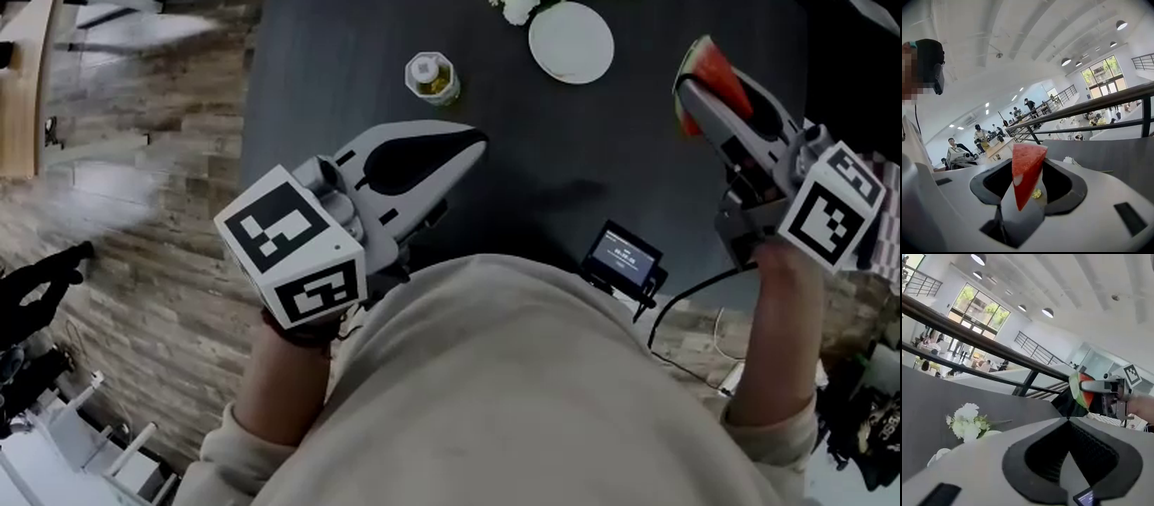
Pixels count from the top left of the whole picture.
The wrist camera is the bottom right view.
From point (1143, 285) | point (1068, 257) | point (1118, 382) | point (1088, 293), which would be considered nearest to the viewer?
point (1118, 382)

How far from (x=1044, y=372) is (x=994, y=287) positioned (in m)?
6.229

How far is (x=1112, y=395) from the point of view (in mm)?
245

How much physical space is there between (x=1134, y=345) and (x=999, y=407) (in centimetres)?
364.9

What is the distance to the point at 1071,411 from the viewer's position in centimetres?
97.1

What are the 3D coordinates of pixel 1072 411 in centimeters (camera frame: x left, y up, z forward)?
(-38.4, -29.9, 97.9)

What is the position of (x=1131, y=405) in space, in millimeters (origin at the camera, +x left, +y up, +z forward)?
(-271, -85, 231)

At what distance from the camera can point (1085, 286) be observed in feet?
8.347

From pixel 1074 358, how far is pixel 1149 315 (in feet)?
10.532

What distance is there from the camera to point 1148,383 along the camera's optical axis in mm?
2623

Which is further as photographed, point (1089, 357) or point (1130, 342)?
point (1089, 357)

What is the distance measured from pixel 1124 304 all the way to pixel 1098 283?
0.988 meters

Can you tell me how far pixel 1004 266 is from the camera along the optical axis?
12.186ft

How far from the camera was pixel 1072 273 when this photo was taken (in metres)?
2.356

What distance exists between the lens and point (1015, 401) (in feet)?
2.566

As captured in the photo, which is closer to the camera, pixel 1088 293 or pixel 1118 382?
pixel 1118 382

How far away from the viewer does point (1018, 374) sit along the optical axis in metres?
2.483
